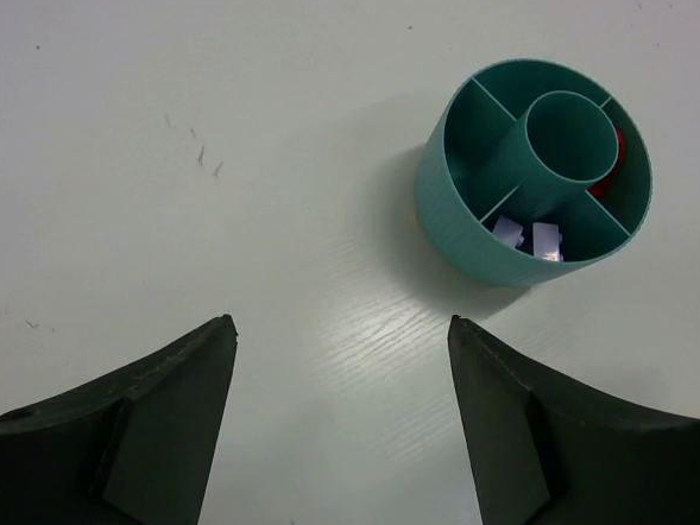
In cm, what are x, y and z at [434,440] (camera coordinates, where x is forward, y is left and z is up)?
(33.0, -6.1, -12.8)

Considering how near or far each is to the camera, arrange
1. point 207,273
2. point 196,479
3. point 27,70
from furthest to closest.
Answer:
point 27,70 > point 207,273 > point 196,479

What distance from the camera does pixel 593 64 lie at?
1.481 ft

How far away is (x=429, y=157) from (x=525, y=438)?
0.846 ft

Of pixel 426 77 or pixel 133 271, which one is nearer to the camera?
pixel 133 271

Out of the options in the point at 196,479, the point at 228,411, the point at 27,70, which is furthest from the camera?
the point at 27,70

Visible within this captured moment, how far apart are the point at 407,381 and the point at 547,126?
0.671 feet

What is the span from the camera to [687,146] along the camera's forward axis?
1.439 feet

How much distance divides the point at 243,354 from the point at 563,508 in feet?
0.933

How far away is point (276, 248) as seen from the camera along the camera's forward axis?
0.355 meters

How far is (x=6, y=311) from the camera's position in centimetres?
31.7

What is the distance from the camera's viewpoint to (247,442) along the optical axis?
0.314 meters

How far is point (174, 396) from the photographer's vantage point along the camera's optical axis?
10.3 cm

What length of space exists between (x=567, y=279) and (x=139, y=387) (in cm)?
36.5

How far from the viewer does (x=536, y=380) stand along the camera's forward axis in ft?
0.296

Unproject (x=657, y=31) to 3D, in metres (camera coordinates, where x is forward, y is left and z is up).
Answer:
(0.476, -0.320, 0.240)

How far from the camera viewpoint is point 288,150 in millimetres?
380

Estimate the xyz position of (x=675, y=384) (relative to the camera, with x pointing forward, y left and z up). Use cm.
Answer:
(36.8, -26.5, -9.9)

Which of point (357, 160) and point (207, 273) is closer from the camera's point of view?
point (207, 273)

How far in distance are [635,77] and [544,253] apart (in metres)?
0.266

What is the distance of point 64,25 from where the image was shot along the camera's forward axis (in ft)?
1.263

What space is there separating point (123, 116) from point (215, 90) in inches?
2.95

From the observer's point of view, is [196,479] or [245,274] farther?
[245,274]
